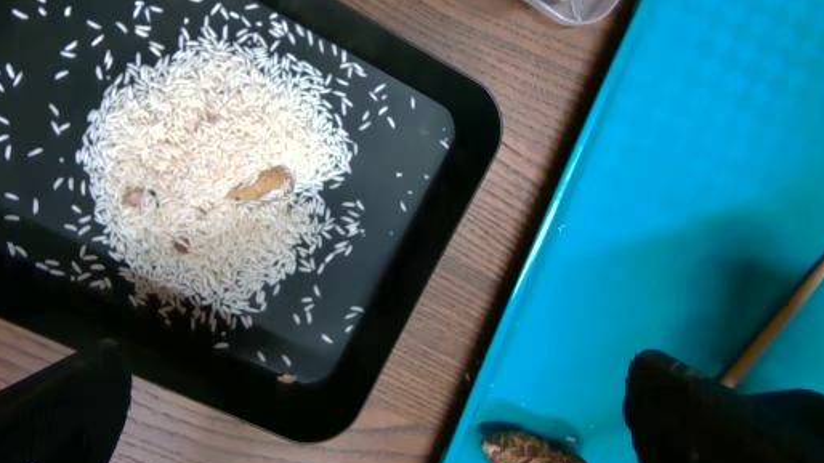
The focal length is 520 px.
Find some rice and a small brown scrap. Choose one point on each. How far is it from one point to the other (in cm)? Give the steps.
Rice: at (220, 114), depth ≈ 25.4 cm
Small brown scrap: at (273, 178), depth ≈ 25.5 cm
Offset in the image plane ≈ 4.0 cm
Depth offset = 25.5 - 25.4 = 0.1 cm
Straight-line distance = sqrt(offset in the image plane^2 + depth offset^2) = sqrt(4.0^2 + 0.1^2) = 4.0 cm
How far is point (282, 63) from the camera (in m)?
0.26
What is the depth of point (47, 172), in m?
0.25
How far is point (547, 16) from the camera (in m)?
0.28
